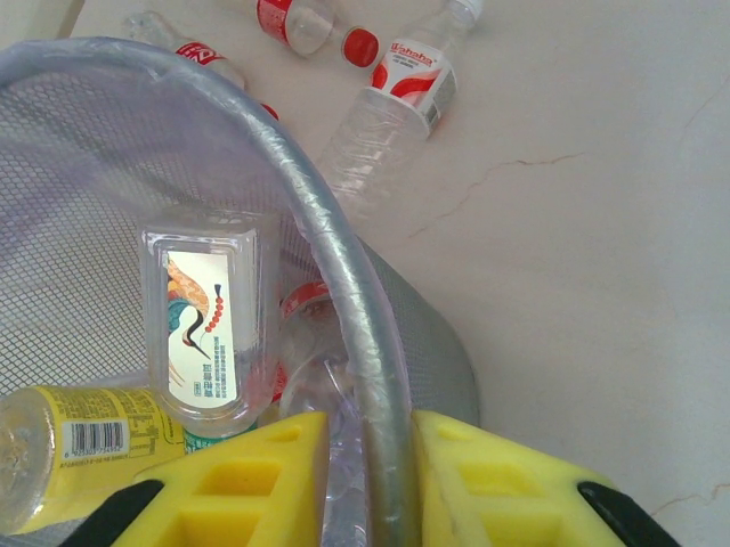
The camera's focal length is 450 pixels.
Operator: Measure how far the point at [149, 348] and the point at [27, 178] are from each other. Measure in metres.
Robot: Just about 0.093 m.
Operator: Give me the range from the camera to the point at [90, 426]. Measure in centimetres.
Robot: I'd say 21.9 cm.
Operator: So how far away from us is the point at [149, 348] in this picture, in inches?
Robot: Approximately 8.4 in.
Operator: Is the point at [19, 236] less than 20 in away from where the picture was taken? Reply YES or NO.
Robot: YES
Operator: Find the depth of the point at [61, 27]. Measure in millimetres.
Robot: Close to 664 mm.
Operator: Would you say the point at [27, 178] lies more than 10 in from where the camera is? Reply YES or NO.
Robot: NO
